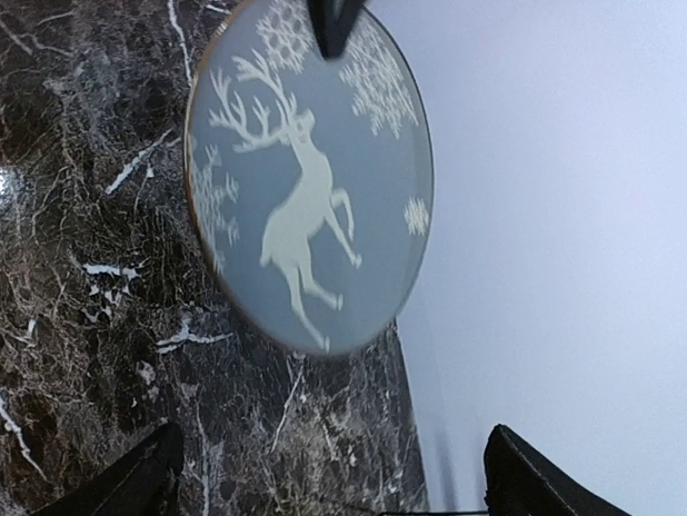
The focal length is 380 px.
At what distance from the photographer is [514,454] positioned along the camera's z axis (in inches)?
3.09

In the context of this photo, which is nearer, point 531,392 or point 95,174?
point 95,174

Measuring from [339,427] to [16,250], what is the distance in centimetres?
33.3

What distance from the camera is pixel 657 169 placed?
0.359 metres

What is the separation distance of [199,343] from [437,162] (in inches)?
15.94

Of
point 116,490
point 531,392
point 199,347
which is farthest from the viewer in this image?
point 531,392

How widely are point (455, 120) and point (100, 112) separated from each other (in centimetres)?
44.5

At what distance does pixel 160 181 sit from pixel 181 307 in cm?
9.6

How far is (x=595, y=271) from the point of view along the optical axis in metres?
0.414

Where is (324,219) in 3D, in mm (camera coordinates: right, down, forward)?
(-10, -21, 204)

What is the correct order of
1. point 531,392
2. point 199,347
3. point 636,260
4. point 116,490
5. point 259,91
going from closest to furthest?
point 116,490 → point 259,91 → point 199,347 → point 636,260 → point 531,392

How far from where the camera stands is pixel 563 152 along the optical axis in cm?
42.7

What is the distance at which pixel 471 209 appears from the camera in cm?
49.9

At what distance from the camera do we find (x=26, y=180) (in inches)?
6.75

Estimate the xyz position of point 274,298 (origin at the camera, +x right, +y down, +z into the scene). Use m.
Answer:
(-0.031, 0.018, 0.169)

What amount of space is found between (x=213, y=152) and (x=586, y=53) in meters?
0.512

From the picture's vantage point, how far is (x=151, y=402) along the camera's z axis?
0.710 ft

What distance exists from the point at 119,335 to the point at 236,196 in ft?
0.444

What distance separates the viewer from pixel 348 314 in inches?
8.47

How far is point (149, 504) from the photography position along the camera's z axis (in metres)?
0.075

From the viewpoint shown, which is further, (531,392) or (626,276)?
(531,392)

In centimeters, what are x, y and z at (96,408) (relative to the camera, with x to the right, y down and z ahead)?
(-14.8, 9.1, 18.3)

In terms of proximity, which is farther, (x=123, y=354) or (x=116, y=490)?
(x=123, y=354)
